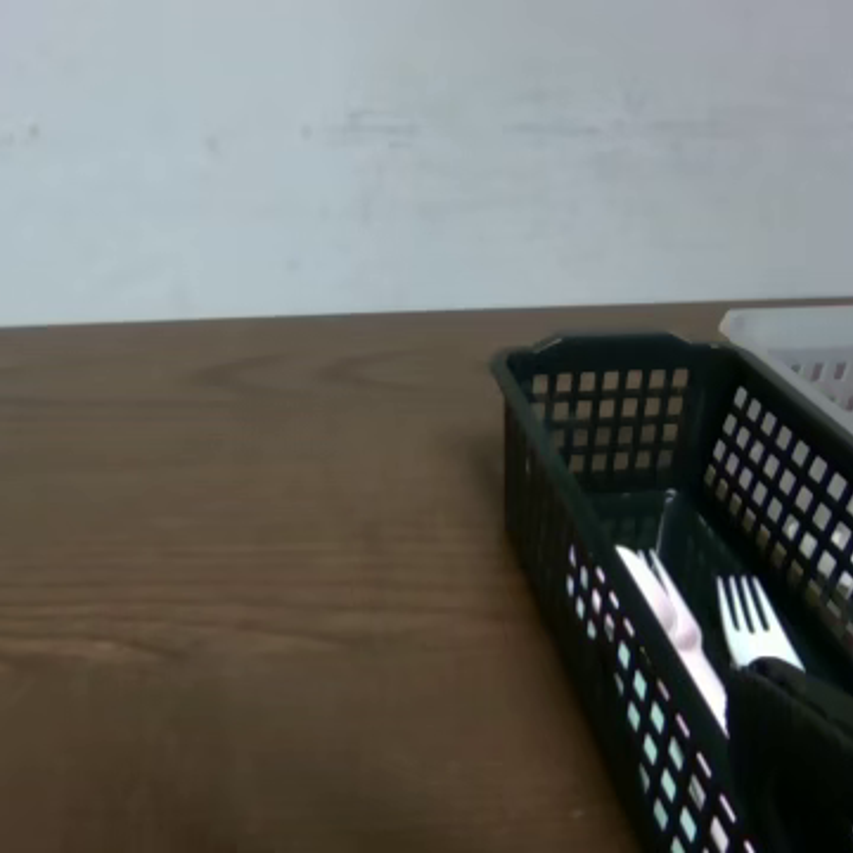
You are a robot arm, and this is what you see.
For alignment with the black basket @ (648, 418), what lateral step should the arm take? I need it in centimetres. right by 14.7
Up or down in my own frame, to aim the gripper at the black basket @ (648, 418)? down
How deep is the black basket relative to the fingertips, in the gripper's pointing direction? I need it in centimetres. 28.2
